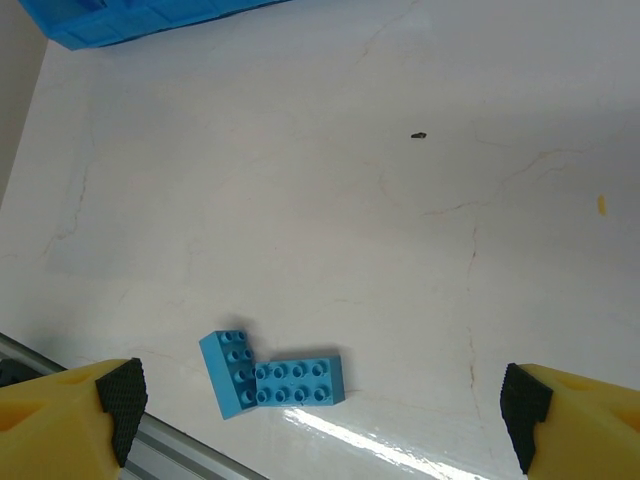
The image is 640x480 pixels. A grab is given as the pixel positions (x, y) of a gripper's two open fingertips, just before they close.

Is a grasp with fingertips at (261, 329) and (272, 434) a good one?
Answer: Yes

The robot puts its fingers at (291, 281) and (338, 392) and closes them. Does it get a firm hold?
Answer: No

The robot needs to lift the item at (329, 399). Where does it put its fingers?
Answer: [[272, 345], [282, 420]]

